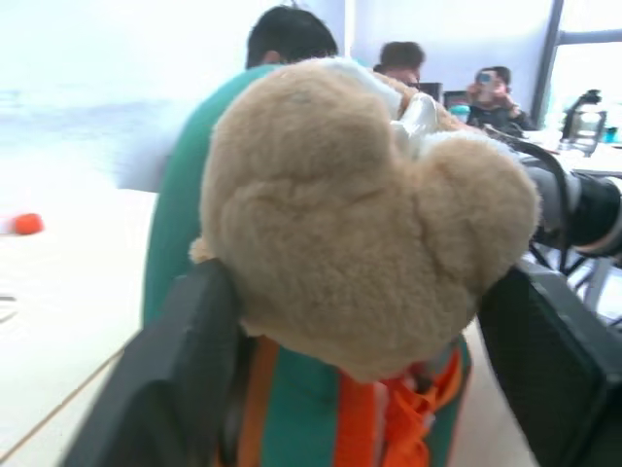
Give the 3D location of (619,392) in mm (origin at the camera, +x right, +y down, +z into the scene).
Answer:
(46, 24, 57)

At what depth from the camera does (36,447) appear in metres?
0.27

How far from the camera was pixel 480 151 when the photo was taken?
3.06 inches

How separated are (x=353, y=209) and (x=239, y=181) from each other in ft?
0.08

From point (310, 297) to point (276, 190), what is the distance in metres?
0.02

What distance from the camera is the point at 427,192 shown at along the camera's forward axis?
0.252ft

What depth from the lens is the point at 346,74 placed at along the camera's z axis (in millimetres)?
83

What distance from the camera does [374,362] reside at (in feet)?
0.28

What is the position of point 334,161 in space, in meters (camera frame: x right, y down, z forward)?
(0.005, -0.014, 0.074)

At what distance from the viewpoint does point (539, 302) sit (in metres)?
0.07

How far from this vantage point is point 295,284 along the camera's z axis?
7.8 centimetres

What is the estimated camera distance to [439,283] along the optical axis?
0.08m

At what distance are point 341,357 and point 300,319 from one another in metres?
0.01

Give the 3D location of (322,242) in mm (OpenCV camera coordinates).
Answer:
(2, 2, 76)

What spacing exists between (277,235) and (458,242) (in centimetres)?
3.6

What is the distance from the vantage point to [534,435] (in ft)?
0.23

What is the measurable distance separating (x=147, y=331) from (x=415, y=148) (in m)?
0.07
